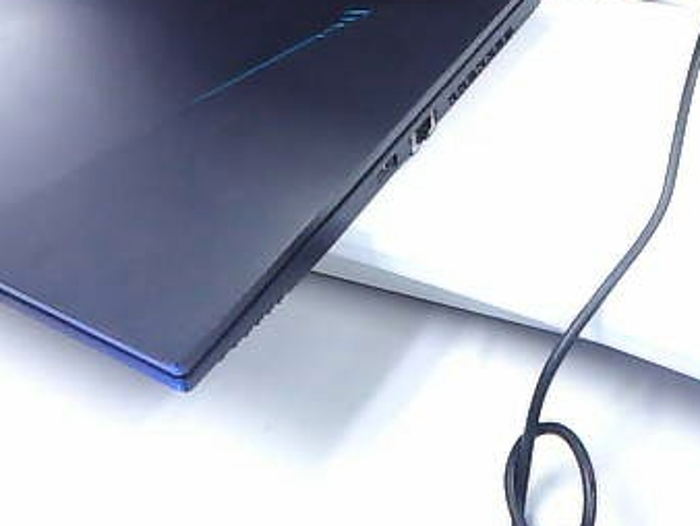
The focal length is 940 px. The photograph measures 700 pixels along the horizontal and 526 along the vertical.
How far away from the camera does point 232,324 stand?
0.28 meters

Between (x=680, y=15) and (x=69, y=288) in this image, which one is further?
(x=680, y=15)

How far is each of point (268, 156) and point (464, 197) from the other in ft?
0.23

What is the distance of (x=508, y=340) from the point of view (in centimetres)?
34.5

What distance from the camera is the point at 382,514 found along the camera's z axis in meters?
0.31

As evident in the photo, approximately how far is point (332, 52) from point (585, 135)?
100 mm

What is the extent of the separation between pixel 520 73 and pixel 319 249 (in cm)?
12.6

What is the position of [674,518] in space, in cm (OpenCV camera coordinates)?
(10.0, 7.9, 28.9)

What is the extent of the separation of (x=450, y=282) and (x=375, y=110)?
6.8 centimetres

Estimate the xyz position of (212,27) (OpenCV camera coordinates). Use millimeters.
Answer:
(-54, -93, 372)

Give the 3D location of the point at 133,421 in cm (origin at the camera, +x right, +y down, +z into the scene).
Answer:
(-7.5, 5.5, 34.5)

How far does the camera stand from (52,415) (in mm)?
352

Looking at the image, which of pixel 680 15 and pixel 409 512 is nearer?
pixel 409 512

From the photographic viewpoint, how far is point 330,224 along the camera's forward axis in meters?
0.30

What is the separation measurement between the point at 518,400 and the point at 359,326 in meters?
0.07

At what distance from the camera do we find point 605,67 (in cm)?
37.0

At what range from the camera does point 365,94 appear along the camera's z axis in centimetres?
33.6

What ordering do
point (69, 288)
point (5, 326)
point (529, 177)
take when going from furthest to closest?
point (5, 326)
point (529, 177)
point (69, 288)

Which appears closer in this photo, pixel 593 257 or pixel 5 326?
pixel 593 257

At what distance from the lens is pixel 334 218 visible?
0.31 meters

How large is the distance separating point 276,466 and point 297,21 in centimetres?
16.9

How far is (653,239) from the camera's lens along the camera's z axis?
0.30 meters

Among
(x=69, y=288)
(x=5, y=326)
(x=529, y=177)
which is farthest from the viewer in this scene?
(x=5, y=326)
